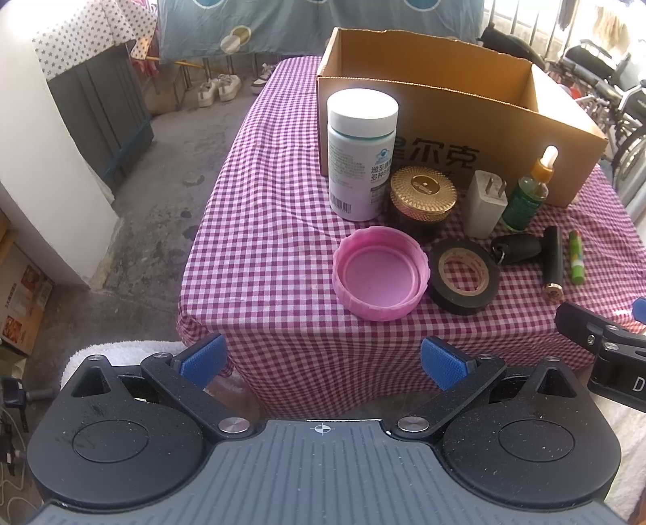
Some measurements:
Relative to the camera, the spot at (265,251) sits at a depth of 0.241 m.
From where the picture was taken, the spot at (410,70) is about 0.343 m away.
Looking through the camera, the spot at (308,286) is about 0.222 m away.
The spot at (209,164) has a depth from the camera of 0.998 m.
